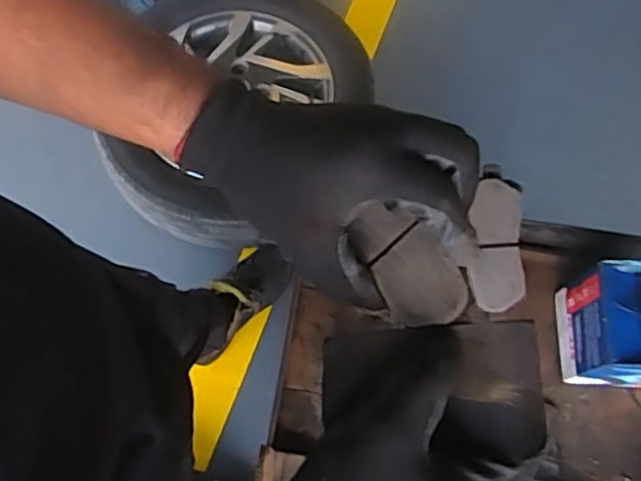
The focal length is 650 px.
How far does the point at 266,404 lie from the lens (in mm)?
1286

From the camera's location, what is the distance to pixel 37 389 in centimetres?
32.1

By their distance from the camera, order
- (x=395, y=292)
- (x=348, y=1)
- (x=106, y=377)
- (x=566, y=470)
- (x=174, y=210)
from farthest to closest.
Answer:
(x=348, y=1) → (x=174, y=210) → (x=566, y=470) → (x=106, y=377) → (x=395, y=292)

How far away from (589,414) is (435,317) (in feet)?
0.82

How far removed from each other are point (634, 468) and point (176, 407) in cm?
36.5

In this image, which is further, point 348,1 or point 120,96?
point 348,1

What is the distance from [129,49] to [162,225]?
105.2 centimetres

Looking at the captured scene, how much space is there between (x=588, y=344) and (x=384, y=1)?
1.58 m

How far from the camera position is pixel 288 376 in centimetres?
51.3

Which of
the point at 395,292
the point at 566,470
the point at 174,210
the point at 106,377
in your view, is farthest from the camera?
the point at 174,210

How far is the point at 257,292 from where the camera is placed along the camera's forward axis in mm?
1318

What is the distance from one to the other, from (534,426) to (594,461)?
24.2 cm

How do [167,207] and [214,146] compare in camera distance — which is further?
[167,207]

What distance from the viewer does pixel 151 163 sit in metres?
1.26

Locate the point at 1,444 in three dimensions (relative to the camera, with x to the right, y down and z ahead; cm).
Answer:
(-14.4, 9.2, 29.8)

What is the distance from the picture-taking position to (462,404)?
332 mm

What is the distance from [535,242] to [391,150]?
287 mm

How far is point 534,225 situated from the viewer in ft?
1.76

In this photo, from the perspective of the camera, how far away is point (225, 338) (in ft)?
4.01

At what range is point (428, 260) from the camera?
0.36 meters

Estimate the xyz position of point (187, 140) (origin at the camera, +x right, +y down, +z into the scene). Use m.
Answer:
(-0.070, -0.053, 0.339)

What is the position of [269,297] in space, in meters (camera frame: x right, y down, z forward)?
(-0.104, 0.115, 1.322)

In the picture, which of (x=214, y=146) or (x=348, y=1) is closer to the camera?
(x=214, y=146)
